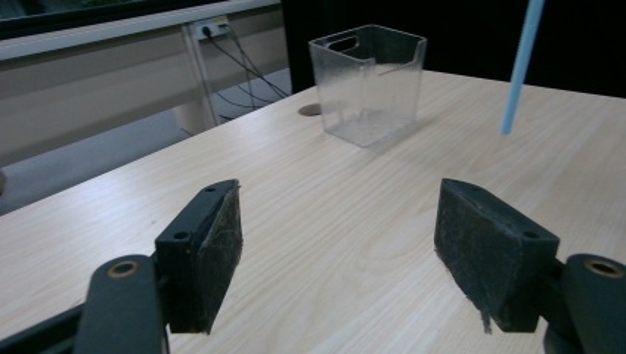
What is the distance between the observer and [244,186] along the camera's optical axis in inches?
13.55

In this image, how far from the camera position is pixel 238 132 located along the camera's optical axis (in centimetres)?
46.3

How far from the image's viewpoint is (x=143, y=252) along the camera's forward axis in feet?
0.903

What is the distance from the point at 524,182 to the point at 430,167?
0.283 ft

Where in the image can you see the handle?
(520, 67)

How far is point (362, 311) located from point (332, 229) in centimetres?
8.1

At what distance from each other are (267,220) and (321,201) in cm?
5.4

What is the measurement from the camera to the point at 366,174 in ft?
1.113

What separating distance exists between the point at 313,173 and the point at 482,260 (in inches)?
10.94

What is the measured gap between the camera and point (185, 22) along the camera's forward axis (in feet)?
4.600

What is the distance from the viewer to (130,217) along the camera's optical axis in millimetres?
319

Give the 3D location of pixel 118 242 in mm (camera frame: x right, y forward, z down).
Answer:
(-177, 290, 60)

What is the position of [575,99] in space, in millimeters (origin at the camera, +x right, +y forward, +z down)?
(360, 436, -107)

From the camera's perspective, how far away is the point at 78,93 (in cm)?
122.3

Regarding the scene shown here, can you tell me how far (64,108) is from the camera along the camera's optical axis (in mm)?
1209

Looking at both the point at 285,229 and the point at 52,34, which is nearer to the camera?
the point at 285,229

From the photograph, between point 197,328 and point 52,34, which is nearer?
point 197,328

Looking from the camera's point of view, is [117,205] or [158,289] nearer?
[158,289]
